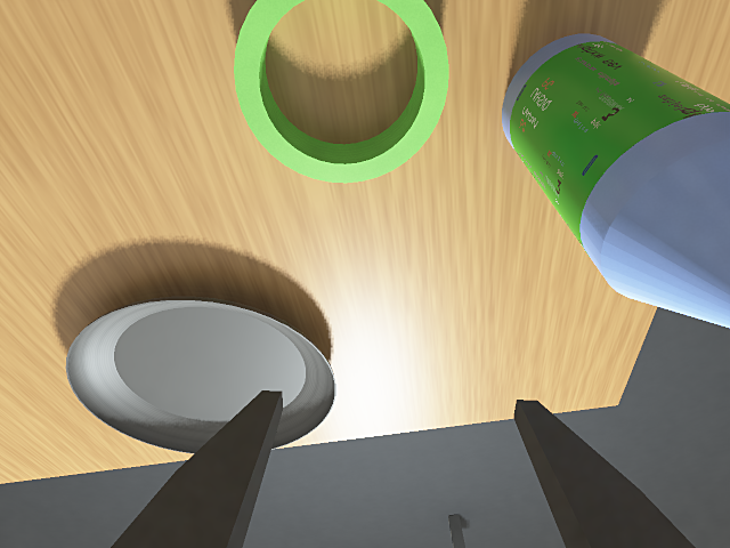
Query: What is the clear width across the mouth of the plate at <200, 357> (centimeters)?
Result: approximately 20.2 cm
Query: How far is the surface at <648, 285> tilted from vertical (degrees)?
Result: approximately 31 degrees
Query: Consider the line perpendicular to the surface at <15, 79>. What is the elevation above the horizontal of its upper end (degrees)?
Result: approximately 90 degrees
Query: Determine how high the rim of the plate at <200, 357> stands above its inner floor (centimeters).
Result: approximately 2.0 cm
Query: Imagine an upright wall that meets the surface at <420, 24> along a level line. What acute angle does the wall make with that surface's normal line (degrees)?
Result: approximately 0 degrees
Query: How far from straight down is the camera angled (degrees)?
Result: approximately 41 degrees
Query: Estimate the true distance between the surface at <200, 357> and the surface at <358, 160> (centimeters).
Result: approximately 21.9 cm
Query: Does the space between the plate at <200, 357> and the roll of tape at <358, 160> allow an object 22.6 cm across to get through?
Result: no
